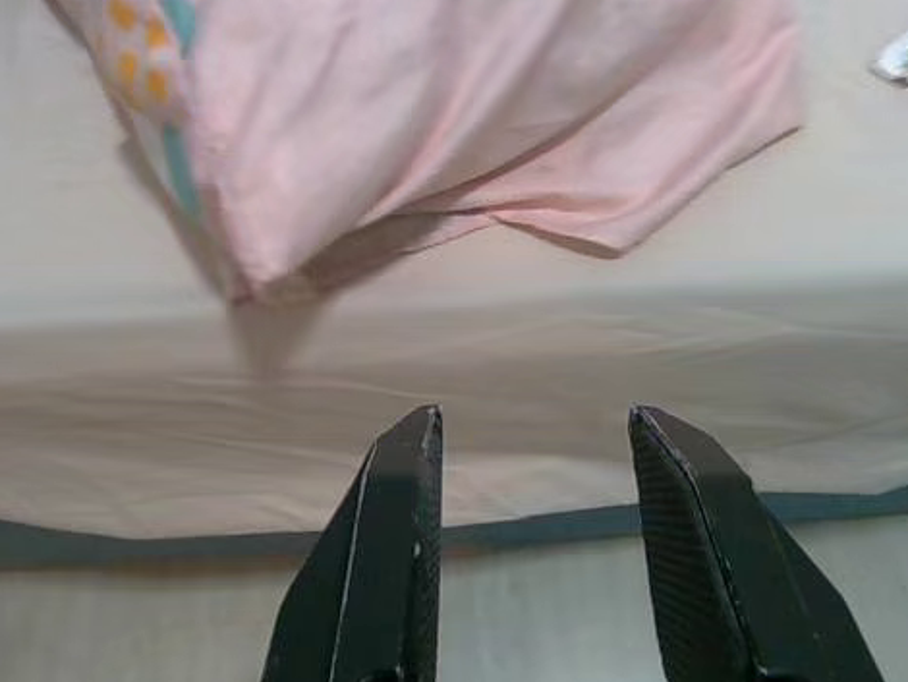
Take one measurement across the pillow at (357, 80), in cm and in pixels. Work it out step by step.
Actual size ≈ 37.8 cm
Opposite edges: (107, 80), (796, 80)
Size in the image = 796 − 107 = 689 px
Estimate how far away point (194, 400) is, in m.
0.45
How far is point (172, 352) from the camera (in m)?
0.42
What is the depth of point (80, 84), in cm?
49.4
